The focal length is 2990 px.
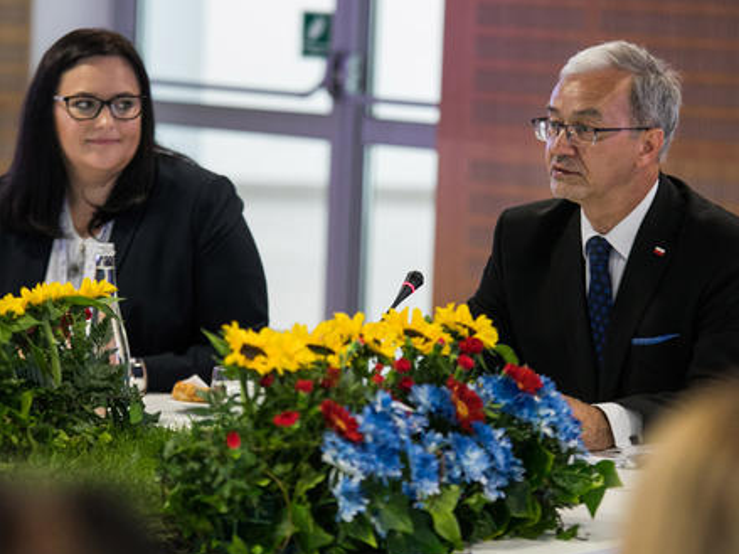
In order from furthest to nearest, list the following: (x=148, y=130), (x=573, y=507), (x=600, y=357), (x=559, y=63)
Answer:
(x=559, y=63) > (x=148, y=130) > (x=600, y=357) > (x=573, y=507)

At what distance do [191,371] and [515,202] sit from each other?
16.0ft

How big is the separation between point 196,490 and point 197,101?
10151 millimetres

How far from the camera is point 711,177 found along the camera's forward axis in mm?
10274

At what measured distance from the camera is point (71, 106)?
23.2 ft

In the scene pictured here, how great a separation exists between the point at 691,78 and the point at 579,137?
12.8 feet

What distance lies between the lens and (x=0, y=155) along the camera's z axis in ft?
44.5

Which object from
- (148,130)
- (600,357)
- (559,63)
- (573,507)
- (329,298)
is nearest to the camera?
(573,507)

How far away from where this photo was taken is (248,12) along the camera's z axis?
13458 mm

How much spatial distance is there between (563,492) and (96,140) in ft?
9.86

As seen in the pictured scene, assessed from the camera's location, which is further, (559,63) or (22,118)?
(559,63)

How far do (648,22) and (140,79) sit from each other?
3.58m

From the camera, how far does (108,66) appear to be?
7.10 metres

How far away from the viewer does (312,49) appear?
12915 millimetres

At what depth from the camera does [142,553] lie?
1204mm

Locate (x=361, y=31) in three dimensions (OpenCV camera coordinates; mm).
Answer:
(-36, -1042, 12680)

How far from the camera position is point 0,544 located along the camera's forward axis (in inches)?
45.7

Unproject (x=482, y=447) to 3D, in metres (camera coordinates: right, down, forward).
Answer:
(0.15, 0.23, 4.02)

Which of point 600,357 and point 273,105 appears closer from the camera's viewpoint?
point 600,357

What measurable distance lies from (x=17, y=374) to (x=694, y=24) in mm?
5928

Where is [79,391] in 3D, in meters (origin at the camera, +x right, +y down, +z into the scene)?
(-0.45, 0.18, 4.64)

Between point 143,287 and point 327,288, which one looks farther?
point 327,288

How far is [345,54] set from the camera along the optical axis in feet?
41.8
